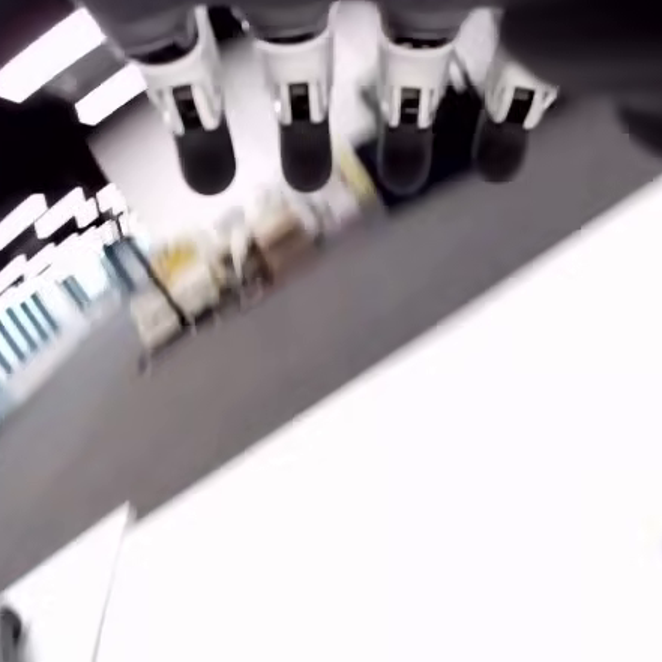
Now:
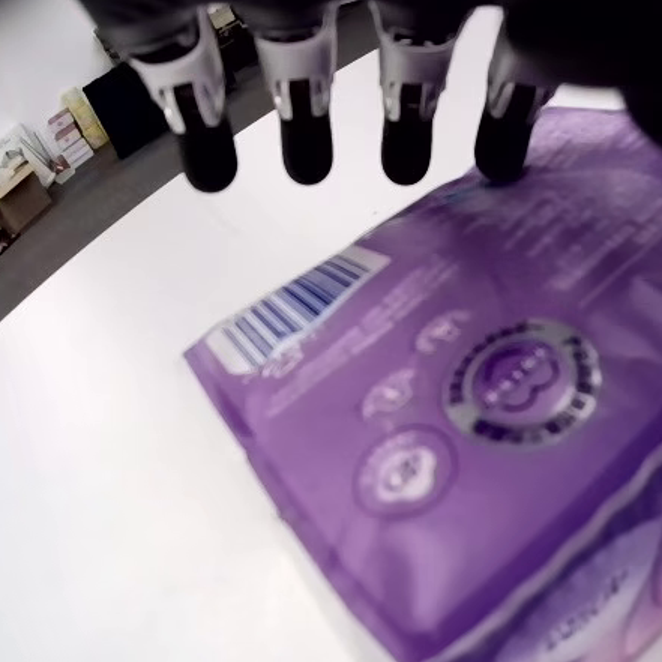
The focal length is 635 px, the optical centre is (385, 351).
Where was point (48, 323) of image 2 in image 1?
[392, 433]
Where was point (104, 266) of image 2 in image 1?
[448, 384]
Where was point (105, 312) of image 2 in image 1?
[462, 439]
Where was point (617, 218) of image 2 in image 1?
out of view
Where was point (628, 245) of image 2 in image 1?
out of view
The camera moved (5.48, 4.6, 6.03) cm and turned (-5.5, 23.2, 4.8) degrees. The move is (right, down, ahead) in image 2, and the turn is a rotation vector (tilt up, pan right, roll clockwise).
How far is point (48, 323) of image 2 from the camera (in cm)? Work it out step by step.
In image 1: (392, 433)
Lens distortion: too large to triangulate
Depth by eye ≈ 40.0 cm
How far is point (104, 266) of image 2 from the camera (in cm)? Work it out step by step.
In image 1: (448, 384)
Lens distortion: too large to triangulate
Depth by eye ≈ 43.2 cm
